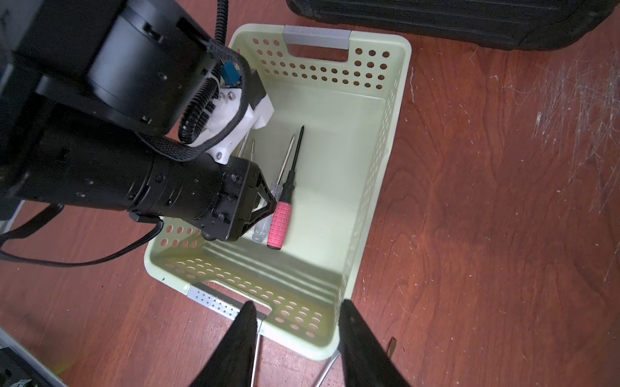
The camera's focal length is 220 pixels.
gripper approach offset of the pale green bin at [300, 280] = 130 mm
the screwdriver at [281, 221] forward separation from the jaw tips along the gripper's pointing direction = 164 mm
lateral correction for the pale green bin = left: 4 mm
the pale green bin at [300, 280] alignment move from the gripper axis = left: 4 mm; down: 121 mm
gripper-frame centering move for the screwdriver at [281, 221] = left: 28 mm; down: 64 mm
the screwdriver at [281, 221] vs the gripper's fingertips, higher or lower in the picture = higher
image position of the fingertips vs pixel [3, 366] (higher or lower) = higher
